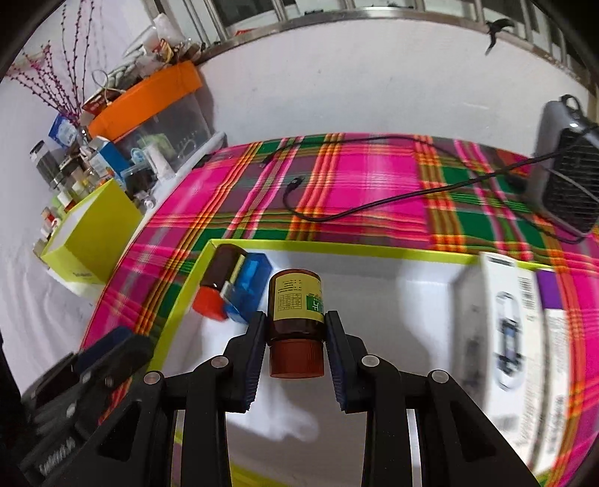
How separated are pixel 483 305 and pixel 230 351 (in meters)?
0.128

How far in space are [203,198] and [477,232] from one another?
338 millimetres

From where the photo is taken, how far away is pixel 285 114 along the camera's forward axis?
466mm

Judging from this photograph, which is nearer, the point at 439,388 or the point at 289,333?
the point at 439,388

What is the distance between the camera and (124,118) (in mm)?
292

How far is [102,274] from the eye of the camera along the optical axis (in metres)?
0.257

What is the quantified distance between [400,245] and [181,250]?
0.234m

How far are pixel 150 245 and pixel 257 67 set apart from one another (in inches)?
16.84

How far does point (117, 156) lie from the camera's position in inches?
14.41

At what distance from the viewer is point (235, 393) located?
66 mm

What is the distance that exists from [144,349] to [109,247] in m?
0.276

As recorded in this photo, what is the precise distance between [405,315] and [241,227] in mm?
181

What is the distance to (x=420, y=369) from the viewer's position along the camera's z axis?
11.6 centimetres

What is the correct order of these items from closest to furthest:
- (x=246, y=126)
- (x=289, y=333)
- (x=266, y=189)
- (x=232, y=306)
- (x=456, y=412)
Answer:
(x=456, y=412)
(x=289, y=333)
(x=232, y=306)
(x=266, y=189)
(x=246, y=126)

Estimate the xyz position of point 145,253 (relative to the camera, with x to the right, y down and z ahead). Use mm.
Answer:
(-211, -5, 270)

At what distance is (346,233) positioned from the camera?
0.647 feet

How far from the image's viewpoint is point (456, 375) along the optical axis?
0.103 meters

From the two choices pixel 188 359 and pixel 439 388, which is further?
pixel 188 359

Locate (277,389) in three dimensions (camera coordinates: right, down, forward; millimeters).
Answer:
(-14, 86, 133)

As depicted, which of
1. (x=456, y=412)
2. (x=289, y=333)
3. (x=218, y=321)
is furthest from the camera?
(x=218, y=321)

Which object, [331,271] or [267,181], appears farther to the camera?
[267,181]

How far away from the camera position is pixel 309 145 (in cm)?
31.8

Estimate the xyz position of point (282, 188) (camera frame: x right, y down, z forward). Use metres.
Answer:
(-0.018, -0.082, 0.268)
